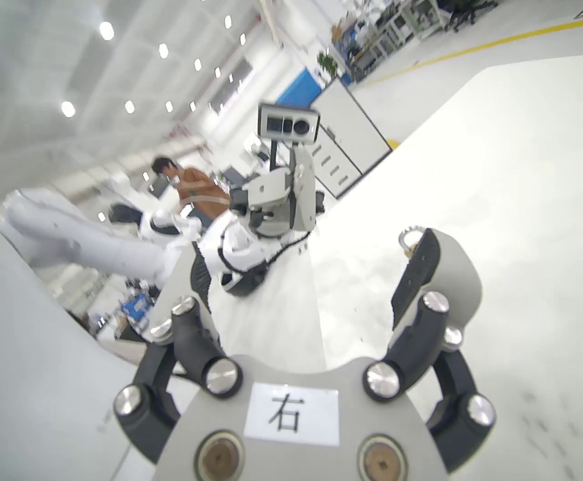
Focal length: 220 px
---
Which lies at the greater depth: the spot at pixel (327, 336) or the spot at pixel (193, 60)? spot at pixel (193, 60)
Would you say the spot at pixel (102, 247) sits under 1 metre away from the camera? yep
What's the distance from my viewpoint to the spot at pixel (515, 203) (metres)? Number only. 0.25
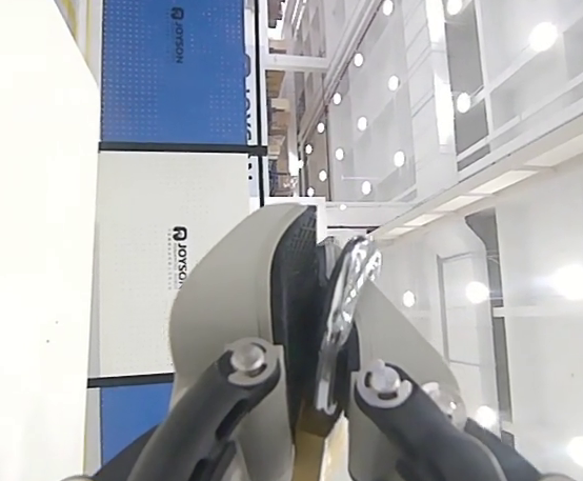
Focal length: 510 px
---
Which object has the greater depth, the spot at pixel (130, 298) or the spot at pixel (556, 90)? spot at pixel (556, 90)
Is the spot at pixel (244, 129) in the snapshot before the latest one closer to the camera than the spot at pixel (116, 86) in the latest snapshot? nope
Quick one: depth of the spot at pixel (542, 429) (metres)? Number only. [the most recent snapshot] 7.14
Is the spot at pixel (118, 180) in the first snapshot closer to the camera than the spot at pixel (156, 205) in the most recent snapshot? nope
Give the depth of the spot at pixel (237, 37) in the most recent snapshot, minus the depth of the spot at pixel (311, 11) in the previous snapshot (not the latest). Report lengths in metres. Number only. -0.99
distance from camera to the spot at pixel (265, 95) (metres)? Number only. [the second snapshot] 3.49
